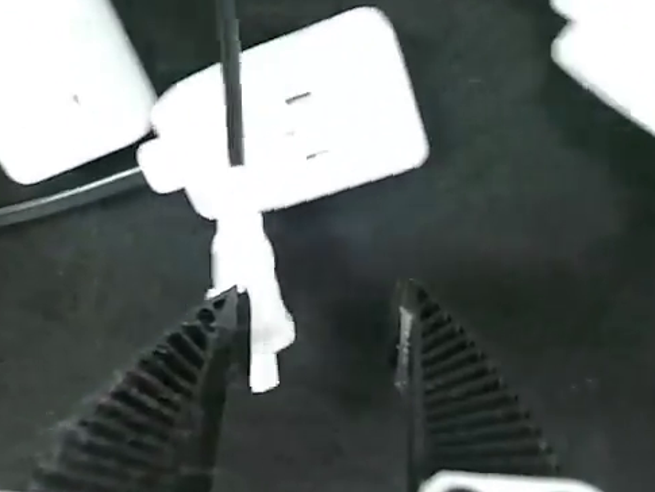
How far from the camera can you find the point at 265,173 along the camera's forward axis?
12.6cm

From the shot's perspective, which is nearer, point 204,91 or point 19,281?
point 204,91

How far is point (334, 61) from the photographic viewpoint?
0.117 metres

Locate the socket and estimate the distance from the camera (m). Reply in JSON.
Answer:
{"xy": [320, 114], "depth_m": 0.121}

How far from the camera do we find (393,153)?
4.87 inches

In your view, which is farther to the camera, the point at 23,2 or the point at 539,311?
the point at 539,311

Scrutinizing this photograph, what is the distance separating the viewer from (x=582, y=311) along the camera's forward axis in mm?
161

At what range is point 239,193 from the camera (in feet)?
0.413

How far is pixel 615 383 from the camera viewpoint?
17.2cm

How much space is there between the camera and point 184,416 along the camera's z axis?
0.096 m

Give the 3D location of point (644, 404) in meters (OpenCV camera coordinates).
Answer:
(0.090, 0.045, 0.175)

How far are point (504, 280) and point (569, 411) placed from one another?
48mm

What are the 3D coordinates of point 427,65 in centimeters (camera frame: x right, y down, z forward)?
(2.2, -4.0, 13.4)

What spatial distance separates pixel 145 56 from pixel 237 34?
0.076 ft

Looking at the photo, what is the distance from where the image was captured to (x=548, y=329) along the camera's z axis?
0.164 meters

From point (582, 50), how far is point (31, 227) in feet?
0.432

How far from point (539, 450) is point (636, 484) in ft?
0.412

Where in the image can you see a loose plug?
(250, 283)

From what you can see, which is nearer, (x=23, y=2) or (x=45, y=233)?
(x=23, y=2)
